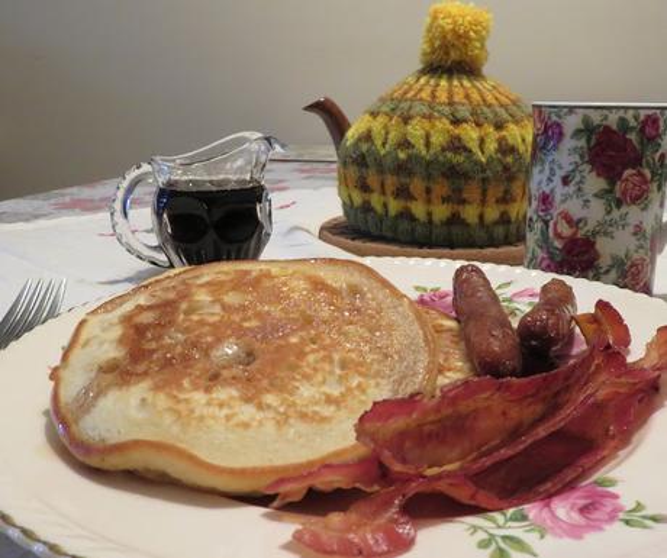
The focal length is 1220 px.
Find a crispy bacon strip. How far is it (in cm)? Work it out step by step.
Pixel: (476, 418)
Edge pixels: (360, 441), (624, 360)
Apparent size = sqrt((624 - 360)^2 + (441 - 360)^2) = 276 px
True size: about 9.5 cm
Distance from the camera = focal length * true size / apparent size = 1220 * 9.5 / 276 = 42.0 cm
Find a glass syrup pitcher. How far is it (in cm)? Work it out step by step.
Pixel: (202, 203)
Edge pixels: (118, 239), (280, 148)
Apparent size = sqrt((280 - 118)^2 + (239 - 148)^2) = 186 px
True size: about 10.3 cm
Distance from the camera = focal length * true size / apparent size = 1220 * 10.3 / 186 = 67.6 cm
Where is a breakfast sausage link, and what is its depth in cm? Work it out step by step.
Pixel: (485, 325)
Edge pixels: (463, 265), (505, 376)
Apparent size = sqrt((505 - 463)^2 + (376 - 265)^2) = 119 px
True size: about 4.6 cm
Distance from the camera = focal length * true size / apparent size = 1220 * 4.6 / 119 = 47.2 cm
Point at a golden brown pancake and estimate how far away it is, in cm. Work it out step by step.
Pixel: (238, 370)
Edge pixels: (52, 407), (432, 335)
Apparent size = sqrt((432 - 52)^2 + (407 - 335)^2) = 387 px
True size: about 14.0 cm
Distance from the camera = focal length * true size / apparent size = 1220 * 14.0 / 387 = 44.1 cm
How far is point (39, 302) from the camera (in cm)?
59.2
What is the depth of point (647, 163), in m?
0.59
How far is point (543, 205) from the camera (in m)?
0.61
